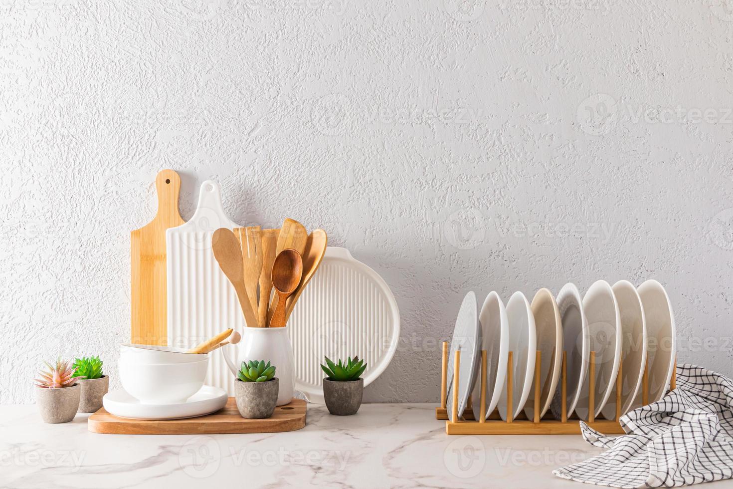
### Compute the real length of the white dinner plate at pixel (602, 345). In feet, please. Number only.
0.8

